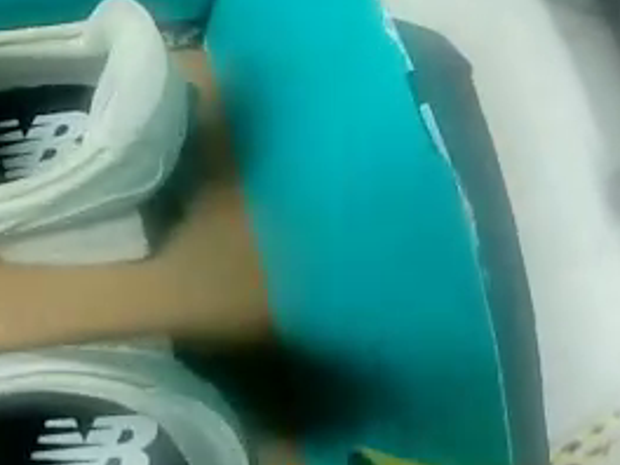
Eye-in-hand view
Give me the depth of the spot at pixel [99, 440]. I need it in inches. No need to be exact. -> 6
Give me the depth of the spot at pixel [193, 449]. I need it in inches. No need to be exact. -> 5
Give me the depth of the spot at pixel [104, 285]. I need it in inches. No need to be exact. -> 9
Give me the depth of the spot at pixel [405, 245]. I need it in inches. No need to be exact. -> 6
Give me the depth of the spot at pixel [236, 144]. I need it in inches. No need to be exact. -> 10
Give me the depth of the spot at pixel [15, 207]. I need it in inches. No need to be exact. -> 6
